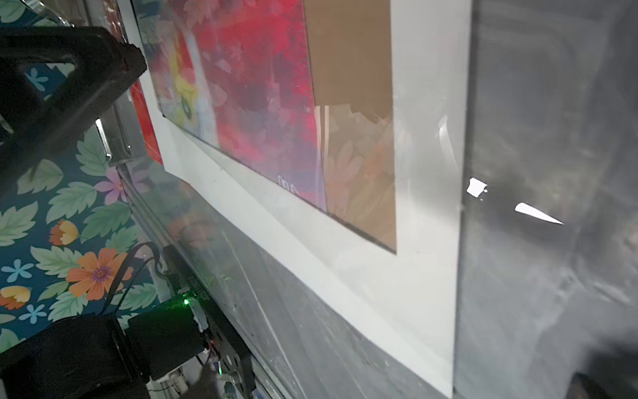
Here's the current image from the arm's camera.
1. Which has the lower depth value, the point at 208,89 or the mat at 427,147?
the mat at 427,147
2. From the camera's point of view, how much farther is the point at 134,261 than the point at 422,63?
637 mm
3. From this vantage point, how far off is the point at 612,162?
65 mm
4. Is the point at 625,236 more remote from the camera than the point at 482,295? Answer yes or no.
no
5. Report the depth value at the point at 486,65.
80 mm
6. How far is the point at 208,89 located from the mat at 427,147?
158 mm
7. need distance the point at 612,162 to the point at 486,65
33 mm
